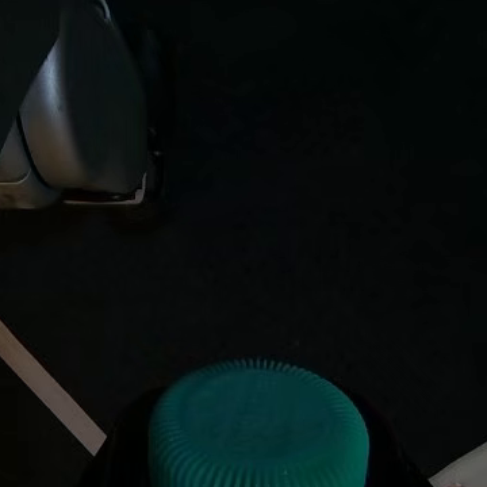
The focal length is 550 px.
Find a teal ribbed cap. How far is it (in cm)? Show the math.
Location: (259, 445)
Edge pixels: (150, 454), (364, 482)
Size in the image = sqrt((364 - 150)^2 + (482 - 454)^2) = 216 px
Real size: about 2.6 cm
Depth = focal length * real size / size in the image = 550 * 2.6 / 216 = 6.6 cm
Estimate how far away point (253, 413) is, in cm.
6.9
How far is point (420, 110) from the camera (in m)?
0.534
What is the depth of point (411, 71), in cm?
52.3
